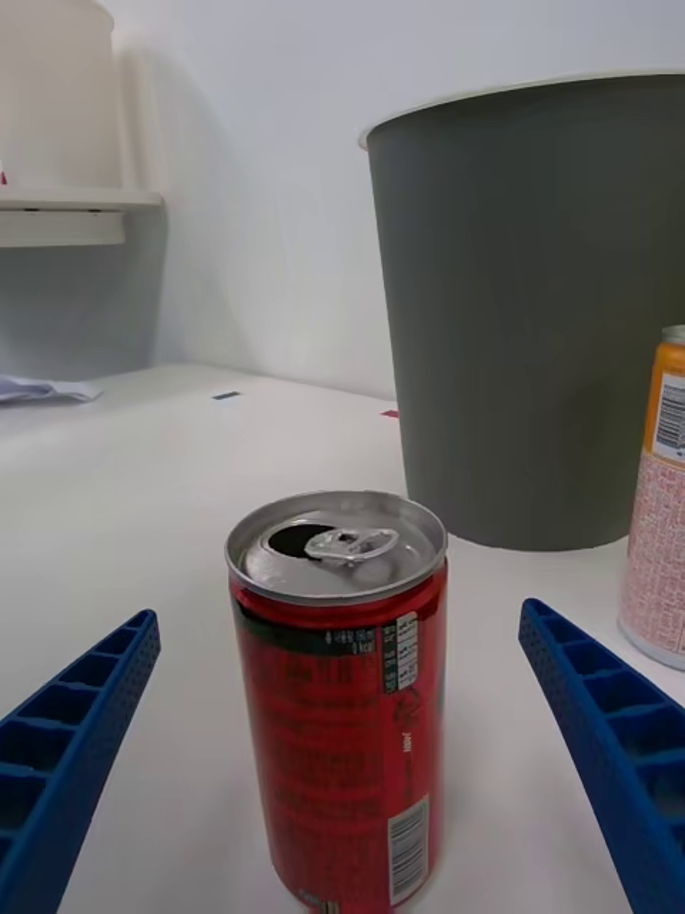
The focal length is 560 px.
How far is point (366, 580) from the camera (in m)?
0.116
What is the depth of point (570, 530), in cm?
31.0
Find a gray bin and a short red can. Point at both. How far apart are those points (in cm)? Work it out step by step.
Gray bin: pixel (528, 314), depth ~ 26.5 cm
Short red can: pixel (343, 699), depth ~ 11.7 cm
Offset in the image plane ~ 14.8 cm
Depth offset = 26.5 - 11.7 = 14.8 cm
Total distance = sqrt(offset in the image plane**2 + depth offset**2) = sqrt(14.8**2 + 14.8**2) = 20.9 cm
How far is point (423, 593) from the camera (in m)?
0.116
